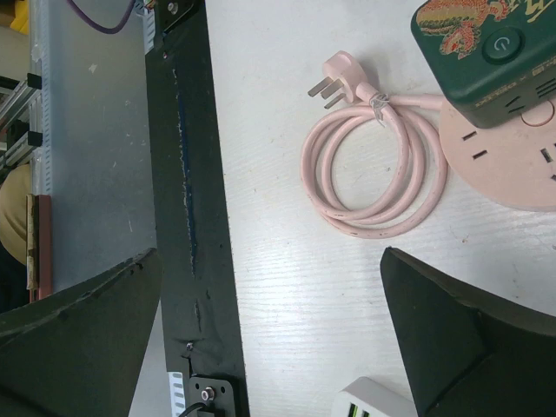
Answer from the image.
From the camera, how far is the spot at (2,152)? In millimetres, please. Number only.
858
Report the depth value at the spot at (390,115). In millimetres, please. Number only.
258
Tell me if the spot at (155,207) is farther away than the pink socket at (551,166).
yes
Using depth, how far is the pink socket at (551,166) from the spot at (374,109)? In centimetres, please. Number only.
11
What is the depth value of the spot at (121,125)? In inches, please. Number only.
21
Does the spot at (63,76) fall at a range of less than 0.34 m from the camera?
no
